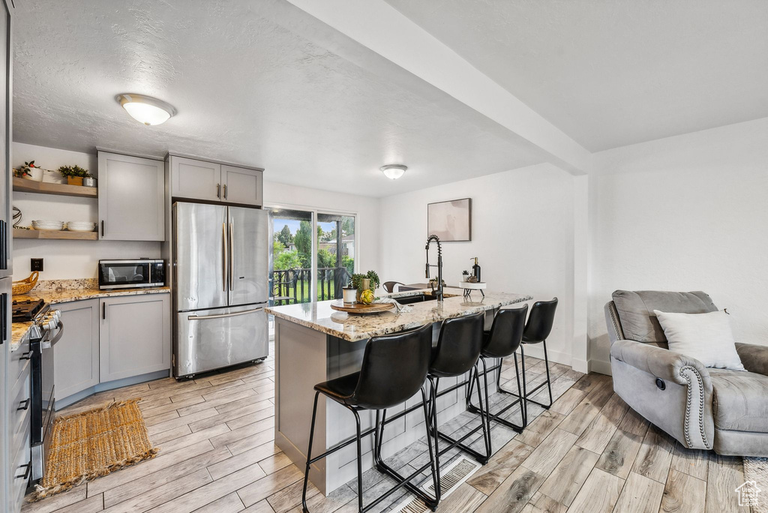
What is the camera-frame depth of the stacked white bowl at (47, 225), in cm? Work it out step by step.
Opposite edges: (32, 224), (63, 226)
Real size across the line of sight ≈ 30.1 cm
Size in pixels = √((63 − 32)² + (226 − 224)²) = 31 px
Focal length ≈ 320 px
Distance = focal length × real size / size in pixels = 320 × 30.1 / 31 = 310.7 cm
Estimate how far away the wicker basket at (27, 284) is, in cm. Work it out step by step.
Opposite edges: (11, 292), (38, 276)
Real size across the line of sight ≈ 23.7 cm
Size in pixels = √((38 − 11)² + (292 − 276)²) = 31 px
Distance = focal length × real size / size in pixels = 320 × 23.7 / 31 = 244.6 cm
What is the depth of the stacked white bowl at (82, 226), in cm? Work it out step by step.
Opposite edges: (66, 226), (95, 226)
Real size across the line of sight ≈ 29.2 cm
Size in pixels = 95 − 66 = 29 px
Distance = focal length × real size / size in pixels = 320 × 29.2 / 29 = 322.2 cm
